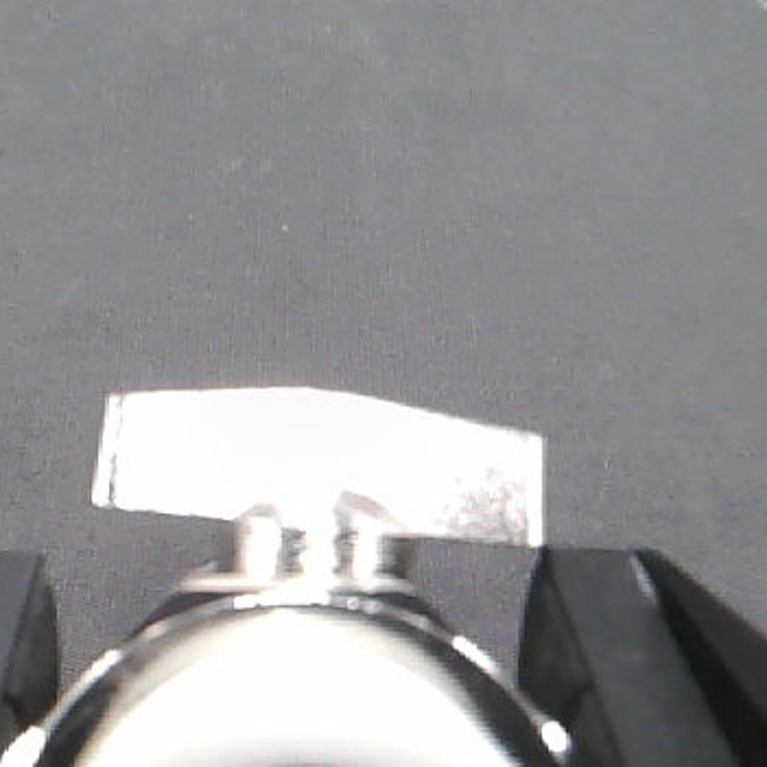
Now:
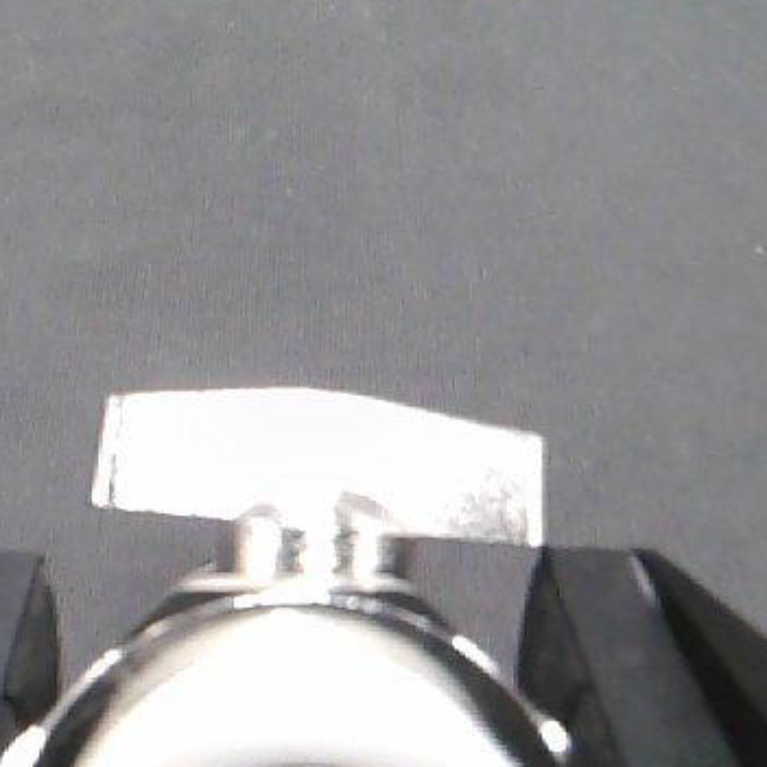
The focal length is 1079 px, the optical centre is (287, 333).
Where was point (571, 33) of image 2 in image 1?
[576, 57]
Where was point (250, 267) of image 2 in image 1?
[245, 310]
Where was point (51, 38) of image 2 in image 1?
[39, 63]
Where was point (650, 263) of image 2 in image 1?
[661, 303]
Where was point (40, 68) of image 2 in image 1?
[27, 95]
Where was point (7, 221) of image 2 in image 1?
out of view
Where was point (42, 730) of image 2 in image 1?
on the gripper
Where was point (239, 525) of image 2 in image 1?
on the gripper
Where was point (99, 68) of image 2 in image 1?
[89, 95]
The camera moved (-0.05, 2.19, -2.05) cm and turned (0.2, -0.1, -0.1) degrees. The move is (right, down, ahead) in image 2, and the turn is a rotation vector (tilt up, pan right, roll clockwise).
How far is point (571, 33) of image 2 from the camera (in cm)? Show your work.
Same point in image 1: (576, 57)
Lens distortion: small
With the camera's turn undone = (576, 57) rotated by (-0.2, 0.1, 0.1) degrees = (578, 61)
Disparity in y = 61 − 33 = 28 px
Pixels from centre = 61 − 333 = -272 px
Depth = (focal length × move down − pixels from centre × move ahead) ÷ disparity = (1079 × 2.19 − (-272) × (-2.05)) ÷ 28 = (2363.01 − 557.6) ÷ 28 = 1805.41 ÷ 28 = 64.5 cm
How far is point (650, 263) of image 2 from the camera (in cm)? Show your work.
Same point in image 1: (661, 303)
Lens distortion: small
With the camera's turn undone = (661, 303) rotated by (-0.2, 0.1, 0.1) degrees = (663, 307)
Disparity in y = 307 − 263 = 44 px
Pixels from centre = 307 − 333 = -26 px
Depth = (focal length × move down − pixels from centre × move ahead) ÷ disparity = (1079 × 2.19 − (-26) × (-2.05)) ÷ 44 = (2363.01 − 53.3) ÷ 44 = 2309.71 ÷ 44 = 52.5 cm
